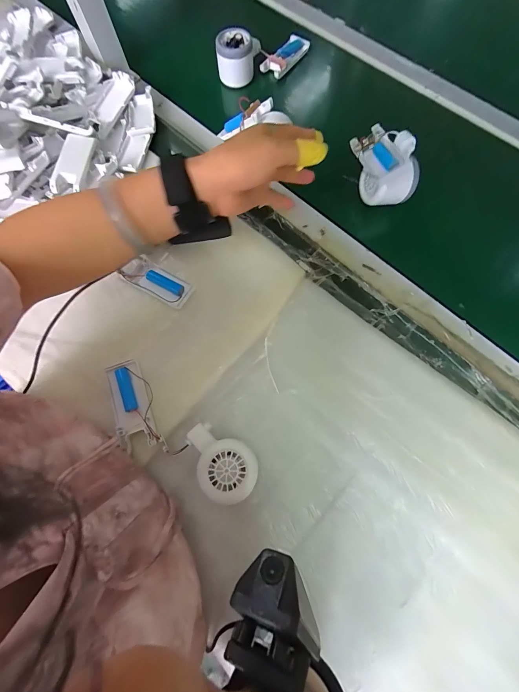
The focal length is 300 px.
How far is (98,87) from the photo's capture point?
1.527 ft

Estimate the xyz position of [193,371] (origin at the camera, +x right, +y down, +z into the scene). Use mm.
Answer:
(-80, 31, 357)

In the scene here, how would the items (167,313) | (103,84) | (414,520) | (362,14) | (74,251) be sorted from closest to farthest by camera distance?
(74,251) < (414,520) < (167,313) < (103,84) < (362,14)

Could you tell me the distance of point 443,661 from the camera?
0.269m

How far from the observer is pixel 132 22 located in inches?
36.63

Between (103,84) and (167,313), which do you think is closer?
(167,313)

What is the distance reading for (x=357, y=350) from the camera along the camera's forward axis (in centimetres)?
35.3

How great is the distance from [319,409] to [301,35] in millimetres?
658

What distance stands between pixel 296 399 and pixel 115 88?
0.545 m

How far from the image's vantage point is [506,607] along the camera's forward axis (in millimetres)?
283

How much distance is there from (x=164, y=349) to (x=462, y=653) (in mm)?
418

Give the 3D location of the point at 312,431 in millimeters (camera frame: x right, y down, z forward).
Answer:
(60, 97, 335)

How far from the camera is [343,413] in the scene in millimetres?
337

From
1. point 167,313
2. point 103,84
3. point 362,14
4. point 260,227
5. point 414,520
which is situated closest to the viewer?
point 414,520

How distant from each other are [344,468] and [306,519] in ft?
0.219

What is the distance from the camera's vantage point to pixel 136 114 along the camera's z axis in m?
0.474

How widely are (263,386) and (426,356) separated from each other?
20.3 cm

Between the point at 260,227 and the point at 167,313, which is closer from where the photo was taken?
the point at 167,313

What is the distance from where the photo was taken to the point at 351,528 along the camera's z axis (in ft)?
1.005

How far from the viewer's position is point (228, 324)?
1.226 feet

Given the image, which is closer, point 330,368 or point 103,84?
point 330,368

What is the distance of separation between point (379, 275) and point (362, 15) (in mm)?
771

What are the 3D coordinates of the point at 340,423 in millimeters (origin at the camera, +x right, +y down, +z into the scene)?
(91, 88, 335)
